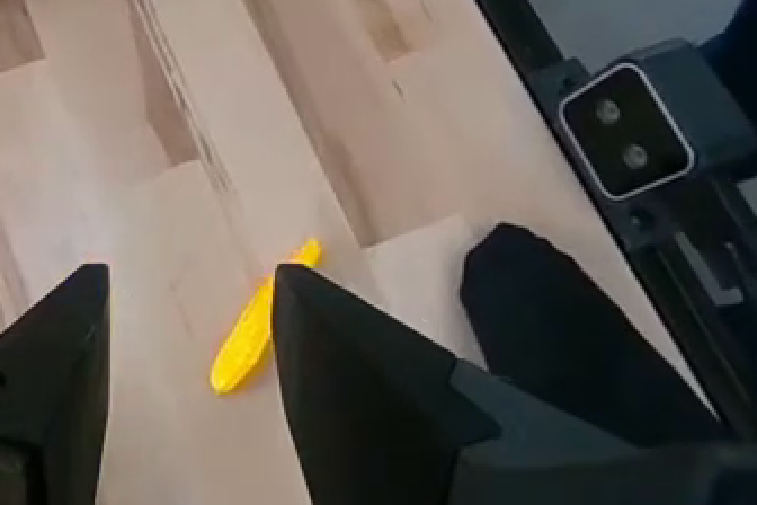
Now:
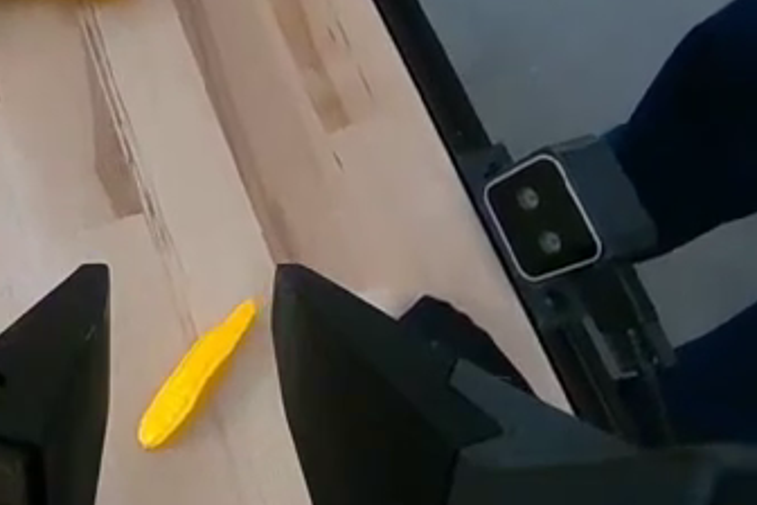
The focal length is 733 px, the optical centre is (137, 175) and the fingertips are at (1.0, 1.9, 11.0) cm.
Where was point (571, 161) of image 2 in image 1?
[655, 68]
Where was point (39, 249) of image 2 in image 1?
[96, 202]
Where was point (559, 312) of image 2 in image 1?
[648, 231]
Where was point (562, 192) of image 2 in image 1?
[646, 102]
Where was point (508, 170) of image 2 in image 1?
[584, 84]
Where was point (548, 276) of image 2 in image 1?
[634, 193]
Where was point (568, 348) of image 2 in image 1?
[661, 268]
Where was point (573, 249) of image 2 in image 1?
[661, 162]
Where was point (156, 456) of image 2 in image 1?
[228, 400]
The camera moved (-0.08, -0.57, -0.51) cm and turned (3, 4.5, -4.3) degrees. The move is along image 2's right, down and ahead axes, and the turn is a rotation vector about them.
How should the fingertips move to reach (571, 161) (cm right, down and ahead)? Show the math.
Match in image 1: (655, 68)
Lens distortion: small, but the point shifts too little to triangulate reliably
Depth ~ 26.5 cm
Right of the camera = (x - centre x) * depth / focal length = (571 - 137) * 26.5 / 733 = 15.7 cm
Down from the camera = (y - centre y) * depth / focal length = (161 - 175) * 26.5 / 733 = -0.5 cm
Offset = (right, down, depth) - fingertips = (15.7, -0.5, 26.5) - (1.0, 1.9, 11.0) = (14.7, -2.4, 15.5) cm
Between the fingers? no
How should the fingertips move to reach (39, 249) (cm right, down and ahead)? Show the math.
Match in image 1: (96, 202)
Lens distortion: small
With the camera's turn undone = (96, 202) rotated by (-3, -4.5, 4.3) degrees = (34, 236)
Parallax in y = 236 - 249 = -13 px
Pixels from centre = 236 - 175 = 61 px
Depth = (focal length * move down - pixels from centre * move ahead) / parallax = (733 * (-0.57) - 61 * (-0.51)) / (-13) = (-417.81 - (-31.11)) / (-13) = -386.7 / (-13) = 29.7 cm
Right of the camera = (x - centre x) * depth / focal length = (39 - 137) * 29.7 / 733 = -4.0 cm
Down from the camera = (y - centre y) * depth / focal length = (249 - 175) * 29.7 / 733 = 3.0 cm
Offset = (right, down, depth) - fingertips = (-4.0, 3.0, 29.7) - (1.0, 1.9, 11.0) = (-5.0, 1.1, 18.7) cm
Between the fingers? no
